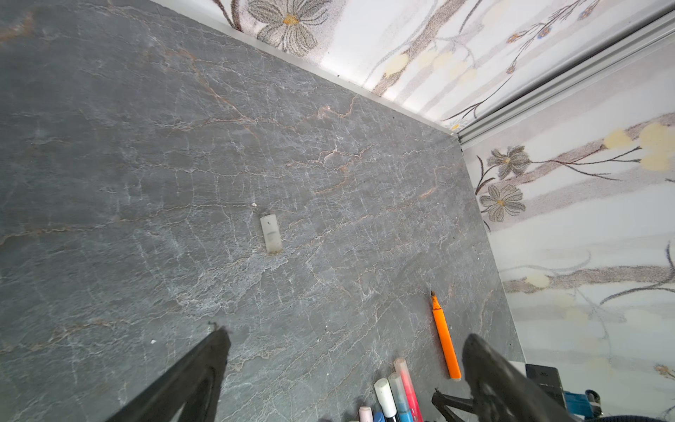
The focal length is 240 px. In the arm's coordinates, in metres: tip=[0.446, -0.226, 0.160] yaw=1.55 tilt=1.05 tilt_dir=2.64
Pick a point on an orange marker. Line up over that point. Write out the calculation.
Orange marker: pixel (439, 317)
Spot straight below the gripper: (233, 332)
Error right in the picture ≈ 0.295 m
Error up in the picture ≈ 0.011 m
Picture right, in the arm's axes = (cos(yaw), sin(yaw)) = (cos(1.55), sin(1.55)) = (0.021, 1.000)
Picture up, in the arm's axes = (-sin(yaw), cos(yaw)) = (-1.000, 0.021)
Move = error right * picture right + error up * picture up = 0.295 * (0.021, 1.000) + 0.011 * (-1.000, 0.021) = (-0.005, 0.295) m
Goal = tip + move = (0.446, -0.226) + (-0.005, 0.295) = (0.441, 0.069) m
Distance to move = sqrt((-0.005)^2 + 0.295^2) = 0.295 m
Already lined up (within 0.02 m)? 0.295 >= 0.02, so no
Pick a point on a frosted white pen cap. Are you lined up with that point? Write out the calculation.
Frosted white pen cap: pixel (383, 390)
Spot straight below the gripper: (233, 332)
Error right in the picture ≈ 0.166 m
Error up in the picture ≈ -0.059 m
Picture right, in the arm's axes = (cos(yaw), sin(yaw)) = (cos(1.55), sin(1.55)) = (0.021, 1.000)
Picture up, in the arm's axes = (-sin(yaw), cos(yaw)) = (-1.000, 0.021)
Move = error right * picture right + error up * picture up = 0.166 * (0.021, 1.000) + (-0.059) * (-1.000, 0.021) = (0.062, 0.165) m
Goal = tip + move = (0.446, -0.226) + (0.062, 0.165) = (0.508, -0.061) m
Distance to move = sqrt(0.062^2 + 0.165^2) = 0.176 m
Lined up (within 0.02 m)? 0.176 >= 0.02, so no
